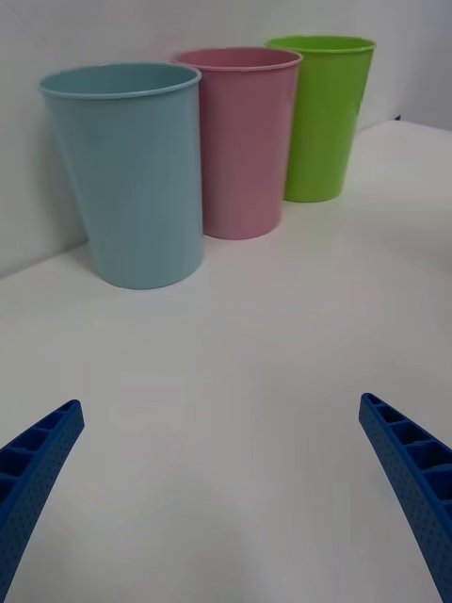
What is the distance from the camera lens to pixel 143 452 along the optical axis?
30.3 cm

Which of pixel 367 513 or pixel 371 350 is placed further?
pixel 371 350

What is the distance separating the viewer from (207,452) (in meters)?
0.302

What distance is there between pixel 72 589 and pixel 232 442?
0.470 ft

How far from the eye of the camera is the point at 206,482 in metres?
0.283

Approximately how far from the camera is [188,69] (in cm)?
40.1

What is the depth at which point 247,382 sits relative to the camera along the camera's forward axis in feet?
1.166

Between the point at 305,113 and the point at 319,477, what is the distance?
49.1cm

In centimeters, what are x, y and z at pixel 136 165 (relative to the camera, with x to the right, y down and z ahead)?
(-8.7, -13.5, 36.2)

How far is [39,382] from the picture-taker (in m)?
0.361

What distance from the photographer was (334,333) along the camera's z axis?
402 mm

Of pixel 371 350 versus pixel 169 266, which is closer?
pixel 371 350

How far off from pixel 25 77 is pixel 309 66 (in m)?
0.357

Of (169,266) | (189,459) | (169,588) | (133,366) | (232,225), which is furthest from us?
(232,225)

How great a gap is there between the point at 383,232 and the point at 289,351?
29.9cm

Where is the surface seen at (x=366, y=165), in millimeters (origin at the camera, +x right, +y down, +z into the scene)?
(295, -287, 765)

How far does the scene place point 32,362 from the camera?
0.381 m

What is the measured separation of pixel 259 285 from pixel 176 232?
0.406 ft

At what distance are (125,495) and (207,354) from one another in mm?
152

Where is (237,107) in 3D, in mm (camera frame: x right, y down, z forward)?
(15, -229, 430)

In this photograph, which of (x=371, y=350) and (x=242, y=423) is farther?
(x=371, y=350)

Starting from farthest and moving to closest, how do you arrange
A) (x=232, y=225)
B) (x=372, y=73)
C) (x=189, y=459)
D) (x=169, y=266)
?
(x=372, y=73)
(x=232, y=225)
(x=169, y=266)
(x=189, y=459)

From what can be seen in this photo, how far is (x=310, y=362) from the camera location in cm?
37.3
